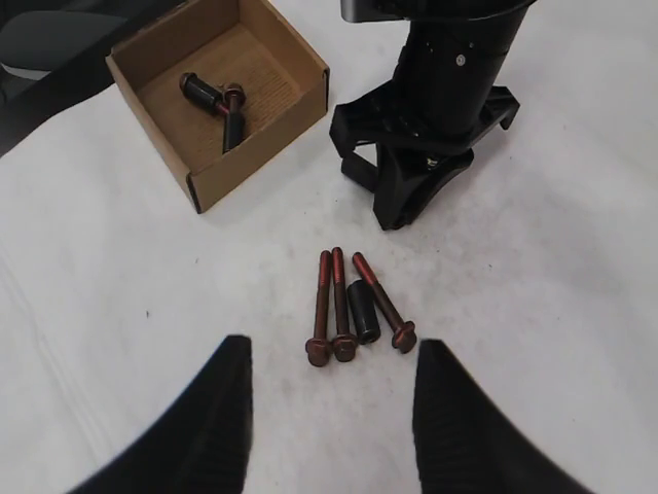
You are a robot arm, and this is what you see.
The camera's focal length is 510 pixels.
| estimated depth of the spot at <594, 156> | 438 mm. |
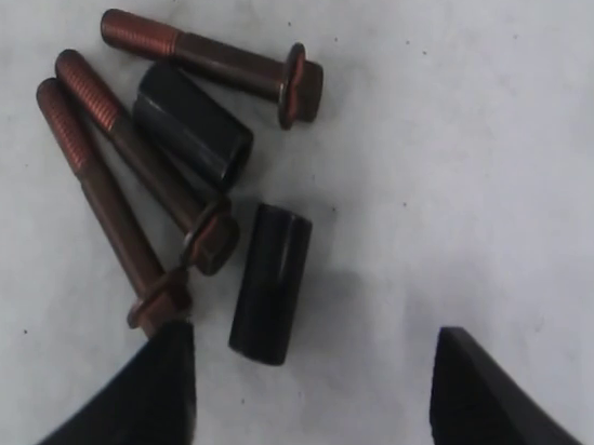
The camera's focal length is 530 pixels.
| estimated depth of the spot at <158, 354> | 100 mm. |
